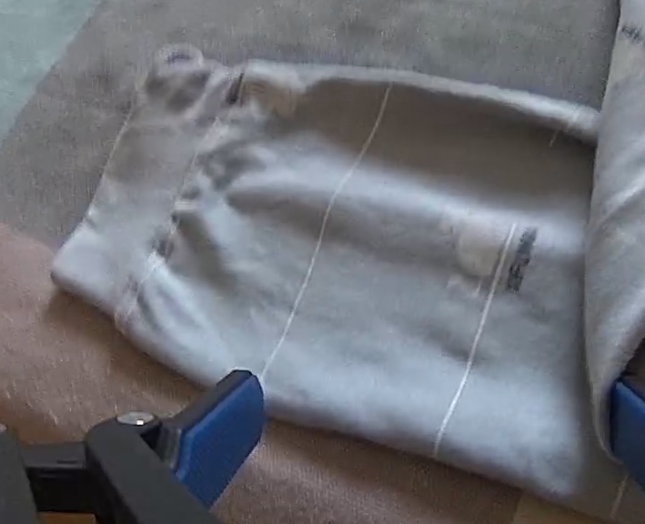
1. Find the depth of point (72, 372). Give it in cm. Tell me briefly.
21.1cm, roughly.
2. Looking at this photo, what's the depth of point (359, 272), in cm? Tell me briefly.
Maybe 19.2cm.
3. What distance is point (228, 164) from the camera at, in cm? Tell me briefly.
Looks like 21.6cm.
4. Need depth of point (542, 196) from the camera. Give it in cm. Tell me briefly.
Looks like 18.2cm.
